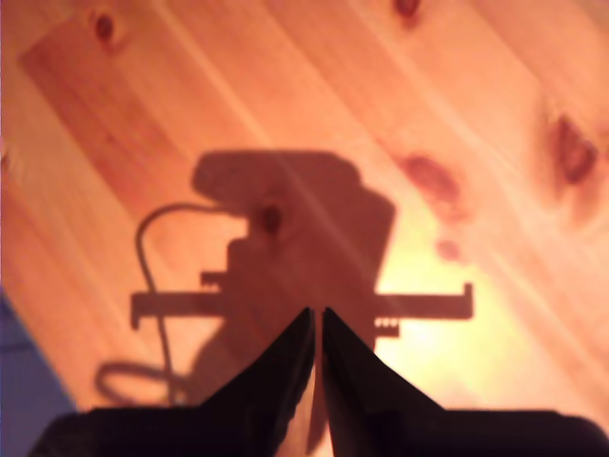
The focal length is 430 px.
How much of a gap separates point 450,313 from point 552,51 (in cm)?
16.0

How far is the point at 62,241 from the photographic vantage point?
25.7cm

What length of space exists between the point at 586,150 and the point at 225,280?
0.215 metres

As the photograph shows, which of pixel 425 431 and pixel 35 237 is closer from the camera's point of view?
pixel 425 431

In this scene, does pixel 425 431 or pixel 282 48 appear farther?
pixel 282 48

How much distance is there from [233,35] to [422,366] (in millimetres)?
220

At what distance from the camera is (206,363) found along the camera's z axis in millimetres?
246

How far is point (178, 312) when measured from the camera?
0.249m

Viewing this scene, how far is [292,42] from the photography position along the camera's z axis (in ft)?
0.844

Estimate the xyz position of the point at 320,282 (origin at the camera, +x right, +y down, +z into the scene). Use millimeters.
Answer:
(6, 31, 245)

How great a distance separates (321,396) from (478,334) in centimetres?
9.4

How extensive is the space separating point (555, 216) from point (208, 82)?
0.213 meters

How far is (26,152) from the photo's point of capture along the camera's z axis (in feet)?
0.860

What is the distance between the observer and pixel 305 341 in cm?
11.0

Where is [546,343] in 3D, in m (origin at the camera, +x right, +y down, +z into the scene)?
(0.129, 0.063, 0.237)

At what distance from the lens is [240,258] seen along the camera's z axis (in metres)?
0.249

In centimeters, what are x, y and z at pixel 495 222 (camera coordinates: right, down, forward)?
(10.3, -0.3, 24.3)

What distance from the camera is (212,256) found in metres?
0.250

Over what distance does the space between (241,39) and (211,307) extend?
160 mm

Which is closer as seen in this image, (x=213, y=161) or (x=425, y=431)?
(x=425, y=431)

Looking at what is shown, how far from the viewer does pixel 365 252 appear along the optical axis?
0.245 m
